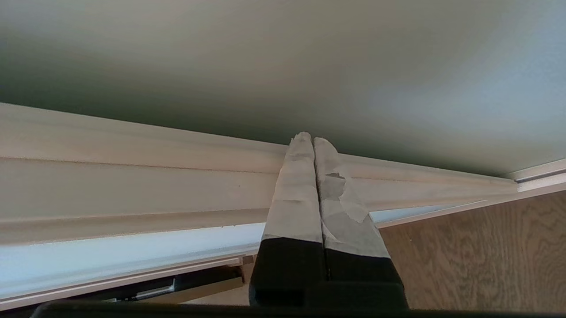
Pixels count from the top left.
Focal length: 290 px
Q: Which one is closer to the lens, the point at (492, 235) or the point at (406, 240), in this image?
A: the point at (492, 235)
Q: Could you estimate how far the point at (241, 291) is from the camera?
A: 1308 millimetres
Q: Say the depth of the point at (466, 267).
A: 718 millimetres
Q: what is distance of the point at (504, 231) to the camera
A: 672 millimetres
Q: From where the camera is, is the point at (197, 288) the more distant one compared to the point at (403, 236)? True or false?
A: true
